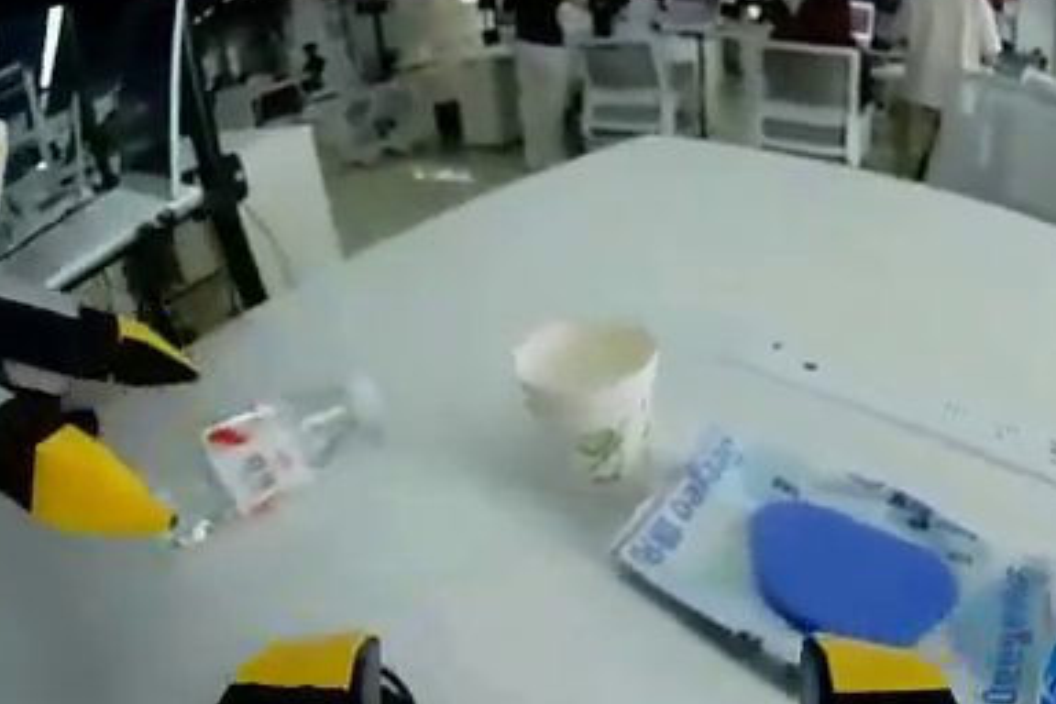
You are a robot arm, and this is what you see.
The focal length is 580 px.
Input: Can you estimate how wide the cup actually is?
Output: 60 mm
Input: How much length does the cup have?
Output: 86 mm
